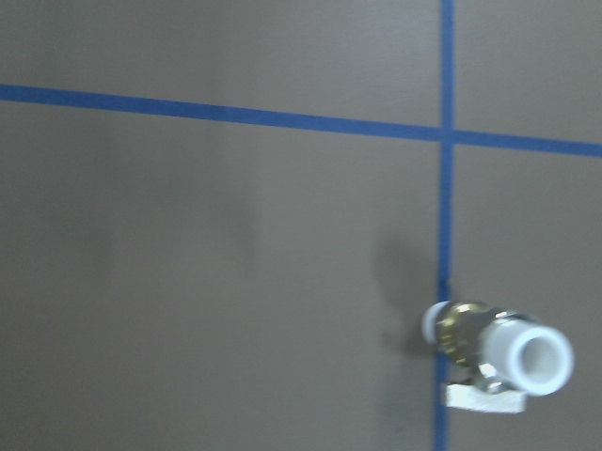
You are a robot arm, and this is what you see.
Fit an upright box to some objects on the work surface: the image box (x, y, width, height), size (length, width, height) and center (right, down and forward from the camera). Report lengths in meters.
- white and metal cylinder: [422, 302, 152, 95]; [0.041, 0.037, 0.095]; [0.104, 0.067, 0.254] m

